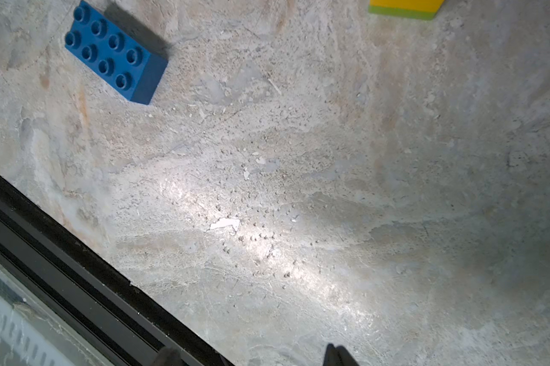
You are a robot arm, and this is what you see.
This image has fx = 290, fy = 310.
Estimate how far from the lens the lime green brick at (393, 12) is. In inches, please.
6 inches

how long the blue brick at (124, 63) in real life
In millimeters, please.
64 millimeters

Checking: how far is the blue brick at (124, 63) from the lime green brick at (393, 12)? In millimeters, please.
153 millimeters

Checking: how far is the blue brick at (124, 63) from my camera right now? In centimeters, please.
18 centimeters

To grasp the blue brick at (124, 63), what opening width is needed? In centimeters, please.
3 centimeters

